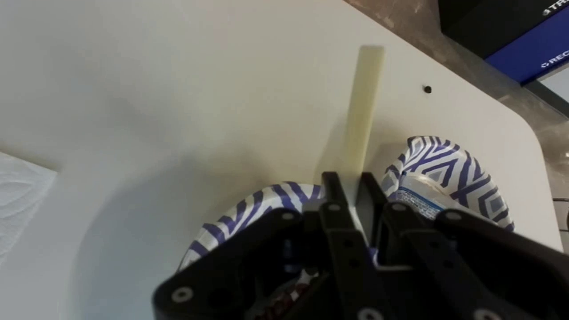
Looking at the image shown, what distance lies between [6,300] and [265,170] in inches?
5.82

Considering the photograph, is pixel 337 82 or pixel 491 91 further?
pixel 491 91

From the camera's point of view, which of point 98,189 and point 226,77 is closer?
point 98,189

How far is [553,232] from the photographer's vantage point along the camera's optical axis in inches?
15.20

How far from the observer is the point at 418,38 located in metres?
1.881

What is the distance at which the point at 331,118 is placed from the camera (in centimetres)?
27.8

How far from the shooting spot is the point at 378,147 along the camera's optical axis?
0.294 m

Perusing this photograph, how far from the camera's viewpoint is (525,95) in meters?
2.293

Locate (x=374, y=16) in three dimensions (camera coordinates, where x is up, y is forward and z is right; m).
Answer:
(0.780, 1.749, 0.468)

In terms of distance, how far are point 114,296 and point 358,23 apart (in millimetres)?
324

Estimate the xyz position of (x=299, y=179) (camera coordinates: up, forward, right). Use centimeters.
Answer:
(-1.3, 24.0, 0.9)

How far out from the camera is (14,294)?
14.4 centimetres

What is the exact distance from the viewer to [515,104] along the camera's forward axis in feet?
7.123

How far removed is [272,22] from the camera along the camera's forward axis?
0.284m

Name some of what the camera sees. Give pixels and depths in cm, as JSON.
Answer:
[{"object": "spoon", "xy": [361, 113], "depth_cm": 15.2}]

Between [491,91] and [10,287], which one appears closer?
[10,287]

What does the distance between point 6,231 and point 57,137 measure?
0.169ft

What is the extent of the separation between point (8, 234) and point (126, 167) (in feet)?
0.194
